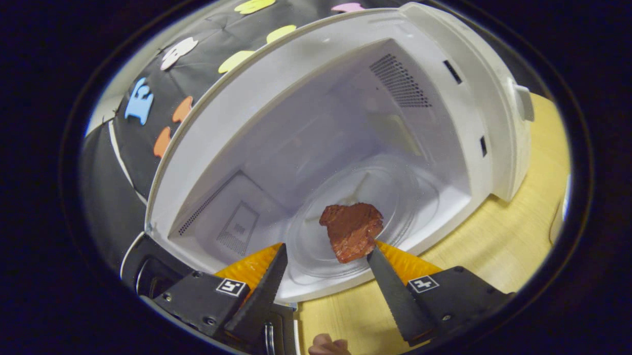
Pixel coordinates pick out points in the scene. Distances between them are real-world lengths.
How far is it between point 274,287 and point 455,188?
20.8cm

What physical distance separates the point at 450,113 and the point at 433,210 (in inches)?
4.67

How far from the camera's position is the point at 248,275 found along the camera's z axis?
85 millimetres

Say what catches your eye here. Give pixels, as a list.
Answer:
- glass turntable (405, 196)

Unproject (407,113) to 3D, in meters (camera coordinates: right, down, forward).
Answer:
(0.092, -0.074, 0.137)

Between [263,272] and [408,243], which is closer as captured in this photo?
[263,272]

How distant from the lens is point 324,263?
0.643 ft

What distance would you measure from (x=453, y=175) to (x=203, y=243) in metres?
0.303

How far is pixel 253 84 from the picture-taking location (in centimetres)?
7.5

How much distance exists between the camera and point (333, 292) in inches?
6.68

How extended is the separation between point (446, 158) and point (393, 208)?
100mm

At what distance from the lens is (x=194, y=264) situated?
11.9 cm

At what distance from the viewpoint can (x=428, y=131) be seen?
0.126 meters

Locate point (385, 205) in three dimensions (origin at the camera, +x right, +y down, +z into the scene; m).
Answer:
(0.094, 0.043, 0.205)

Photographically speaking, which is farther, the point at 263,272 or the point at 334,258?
the point at 334,258

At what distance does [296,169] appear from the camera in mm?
377

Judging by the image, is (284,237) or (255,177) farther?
(255,177)

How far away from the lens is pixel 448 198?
137 mm
